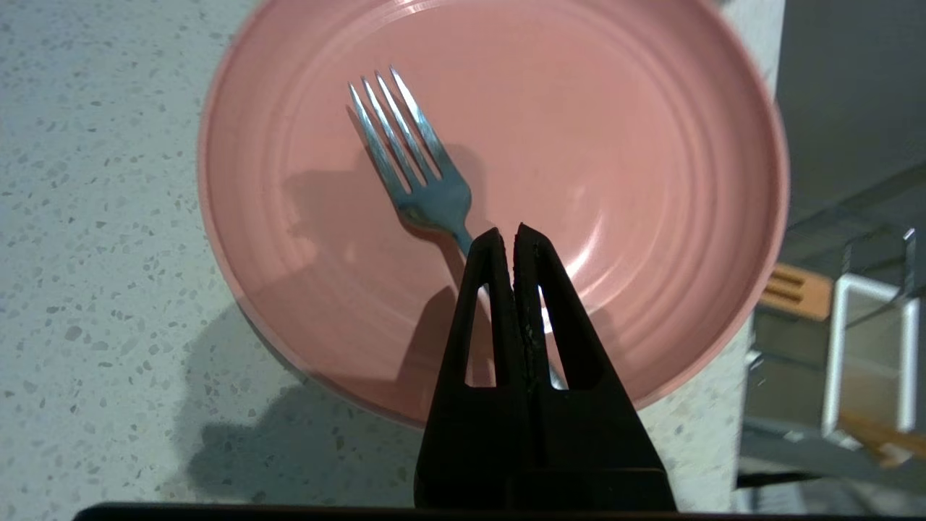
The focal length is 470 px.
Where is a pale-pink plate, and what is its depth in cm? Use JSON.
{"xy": [616, 144], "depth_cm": 18.5}
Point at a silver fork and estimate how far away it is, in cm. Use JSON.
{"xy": [413, 159], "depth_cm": 18.0}
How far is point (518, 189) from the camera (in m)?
0.181
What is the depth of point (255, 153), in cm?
17.2
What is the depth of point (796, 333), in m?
0.471
